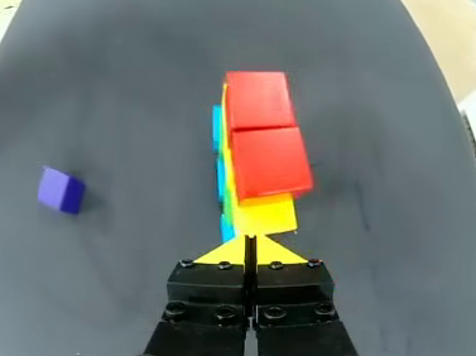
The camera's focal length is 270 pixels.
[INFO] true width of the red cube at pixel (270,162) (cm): 3.2
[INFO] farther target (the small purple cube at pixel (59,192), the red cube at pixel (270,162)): small purple cube
